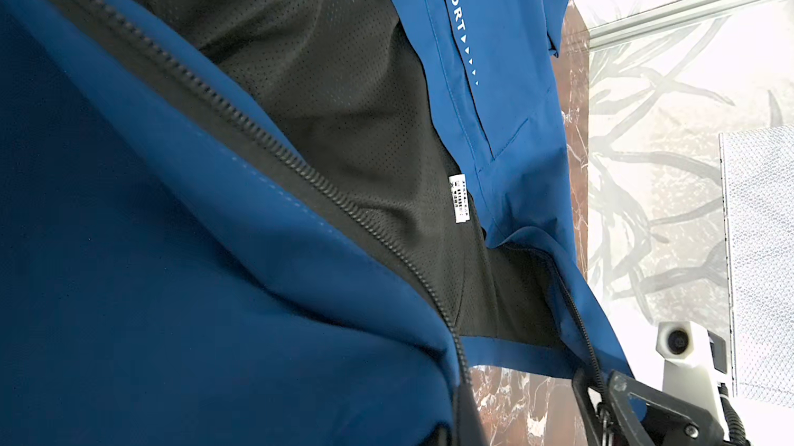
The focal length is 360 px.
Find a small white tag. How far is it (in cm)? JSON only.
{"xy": [460, 197], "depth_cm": 28.7}
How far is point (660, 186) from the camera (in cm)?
66.2
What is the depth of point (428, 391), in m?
0.084
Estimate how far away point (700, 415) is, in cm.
24.3
